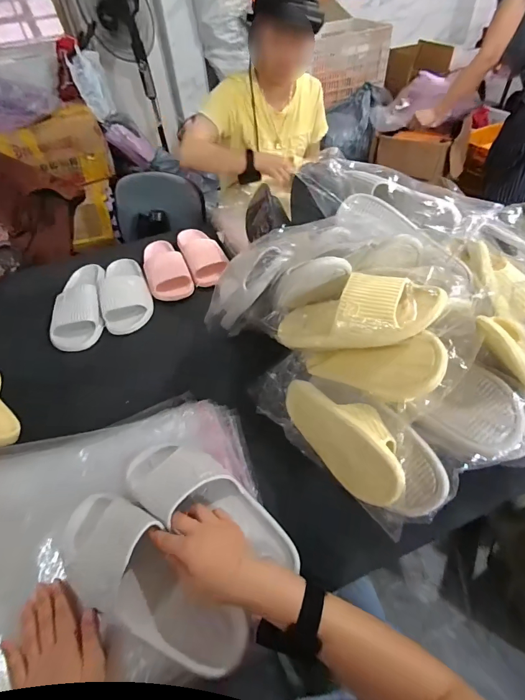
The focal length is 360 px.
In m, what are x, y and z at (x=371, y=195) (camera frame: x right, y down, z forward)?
(0.208, -0.295, 0.686)

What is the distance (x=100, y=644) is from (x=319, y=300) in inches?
20.67

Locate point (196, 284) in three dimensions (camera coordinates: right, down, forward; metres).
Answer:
(-0.163, -0.163, 0.892)

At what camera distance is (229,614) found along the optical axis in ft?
1.355

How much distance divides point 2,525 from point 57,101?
2480 millimetres

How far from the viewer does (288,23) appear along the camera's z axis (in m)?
0.902

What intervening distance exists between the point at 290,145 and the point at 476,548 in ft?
4.649

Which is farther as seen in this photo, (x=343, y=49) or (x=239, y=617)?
(x=343, y=49)

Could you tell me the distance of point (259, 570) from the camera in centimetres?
39.2

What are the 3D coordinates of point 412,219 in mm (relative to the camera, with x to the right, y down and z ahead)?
(267, -233, 642)

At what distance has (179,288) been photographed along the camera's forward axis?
0.883 metres

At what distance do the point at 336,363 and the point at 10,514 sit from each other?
51.8 cm

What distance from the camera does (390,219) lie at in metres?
0.653

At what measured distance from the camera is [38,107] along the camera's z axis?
1.906 m

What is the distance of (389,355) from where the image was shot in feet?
1.607

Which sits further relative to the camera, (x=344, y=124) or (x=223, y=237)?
(x=344, y=124)

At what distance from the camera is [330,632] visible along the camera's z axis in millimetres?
360

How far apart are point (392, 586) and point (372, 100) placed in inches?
93.64

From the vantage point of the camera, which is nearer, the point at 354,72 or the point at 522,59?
the point at 522,59

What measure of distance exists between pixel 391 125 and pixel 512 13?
543 millimetres

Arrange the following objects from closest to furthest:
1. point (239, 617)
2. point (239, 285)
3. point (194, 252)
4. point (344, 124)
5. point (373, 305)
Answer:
point (239, 617)
point (373, 305)
point (239, 285)
point (194, 252)
point (344, 124)

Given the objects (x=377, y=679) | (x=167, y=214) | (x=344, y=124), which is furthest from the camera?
(x=344, y=124)

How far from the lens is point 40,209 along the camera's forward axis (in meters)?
1.286
